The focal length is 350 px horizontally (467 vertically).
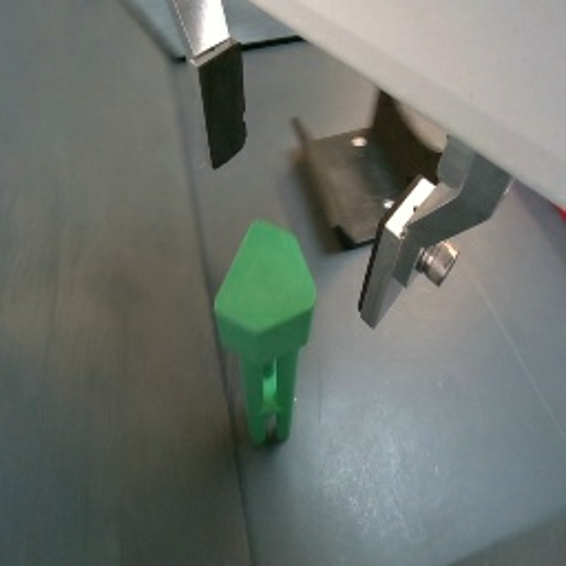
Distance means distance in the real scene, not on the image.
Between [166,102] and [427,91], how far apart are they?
39.5cm

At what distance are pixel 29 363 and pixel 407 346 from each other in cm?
27.0

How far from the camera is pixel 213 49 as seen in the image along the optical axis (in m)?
0.14

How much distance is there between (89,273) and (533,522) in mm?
331

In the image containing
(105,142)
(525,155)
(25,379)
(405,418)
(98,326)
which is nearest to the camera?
(525,155)

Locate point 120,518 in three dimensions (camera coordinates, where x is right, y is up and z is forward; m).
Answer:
(-0.081, -0.091, 0.177)

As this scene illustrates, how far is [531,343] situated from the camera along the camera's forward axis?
0.30 metres

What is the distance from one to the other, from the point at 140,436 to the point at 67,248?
0.10 meters

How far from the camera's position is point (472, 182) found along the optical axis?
8.7 cm

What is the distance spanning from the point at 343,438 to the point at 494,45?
23.6 cm

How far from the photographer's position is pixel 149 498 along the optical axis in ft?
0.63

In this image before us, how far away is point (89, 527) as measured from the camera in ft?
0.54

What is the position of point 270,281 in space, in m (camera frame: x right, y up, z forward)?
(-0.002, 0.000, 0.143)

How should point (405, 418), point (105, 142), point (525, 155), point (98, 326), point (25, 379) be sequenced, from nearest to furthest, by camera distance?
point (525, 155) < point (25, 379) < point (98, 326) < point (405, 418) < point (105, 142)

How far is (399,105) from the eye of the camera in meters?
0.35

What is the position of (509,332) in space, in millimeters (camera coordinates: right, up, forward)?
(207, -33, 303)

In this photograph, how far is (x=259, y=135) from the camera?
0.41 m

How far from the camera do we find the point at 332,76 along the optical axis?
1.522 feet

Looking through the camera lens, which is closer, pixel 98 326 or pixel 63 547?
pixel 63 547

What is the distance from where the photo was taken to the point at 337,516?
0.787 ft

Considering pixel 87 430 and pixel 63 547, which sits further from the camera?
pixel 87 430

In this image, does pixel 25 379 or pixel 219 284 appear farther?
pixel 219 284

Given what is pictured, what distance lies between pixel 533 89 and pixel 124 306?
234 mm
